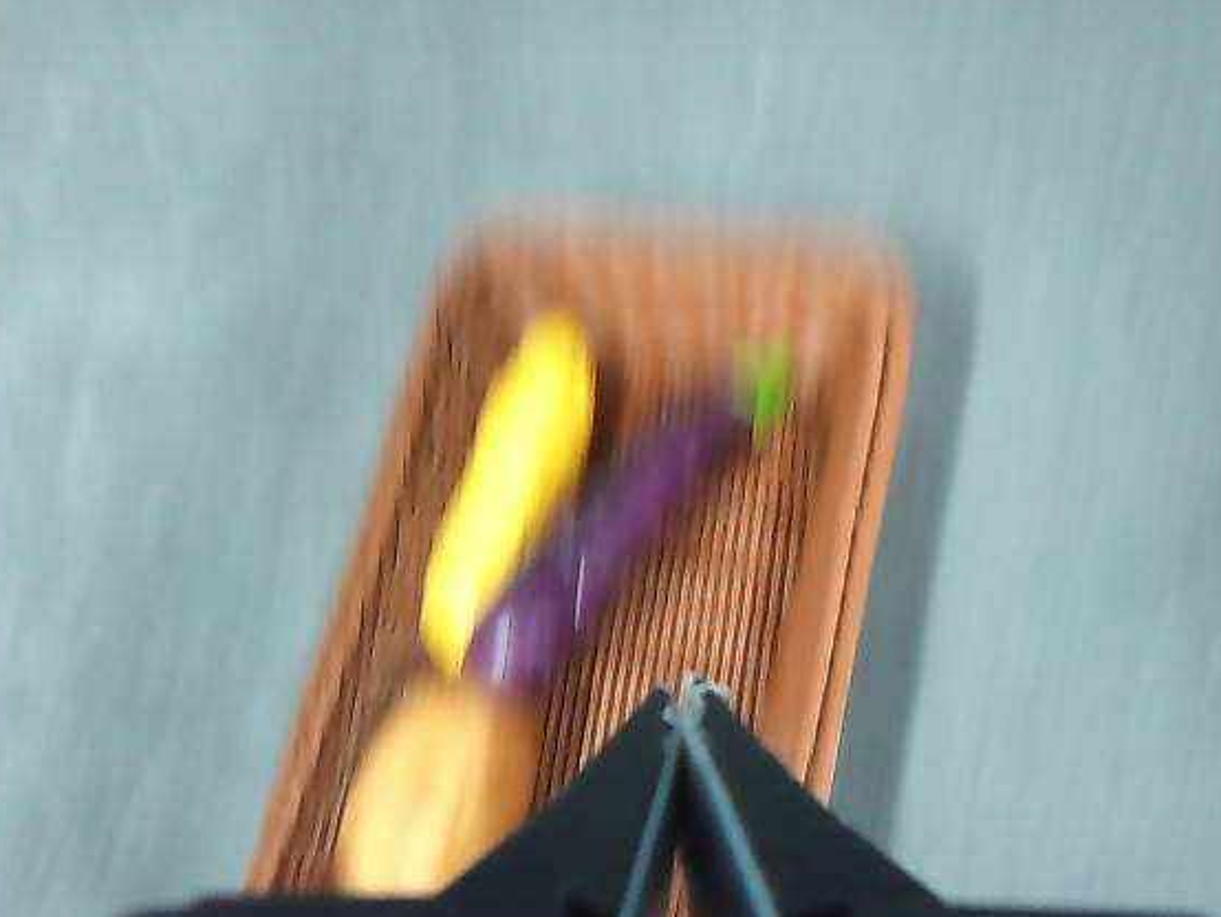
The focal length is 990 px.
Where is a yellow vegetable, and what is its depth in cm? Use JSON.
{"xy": [508, 486], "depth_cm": 36.7}
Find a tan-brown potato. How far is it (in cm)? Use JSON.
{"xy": [435, 790], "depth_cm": 32.4}
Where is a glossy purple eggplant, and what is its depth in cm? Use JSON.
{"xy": [600, 547], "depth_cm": 33.7}
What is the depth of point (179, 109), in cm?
52.4
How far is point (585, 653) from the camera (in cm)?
38.5
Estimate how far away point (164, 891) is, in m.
0.41
